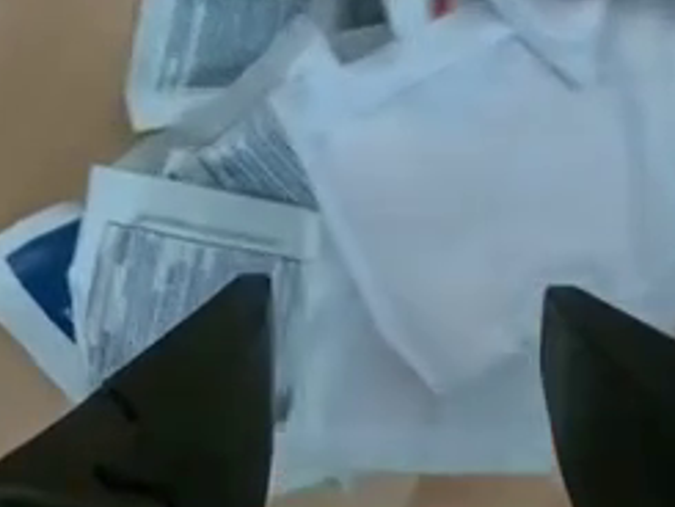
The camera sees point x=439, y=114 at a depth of 6 inches.
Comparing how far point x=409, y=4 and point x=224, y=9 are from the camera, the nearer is point x=409, y=4.
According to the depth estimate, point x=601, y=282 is 6 inches from the camera.
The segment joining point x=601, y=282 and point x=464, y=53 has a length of 2 inches.
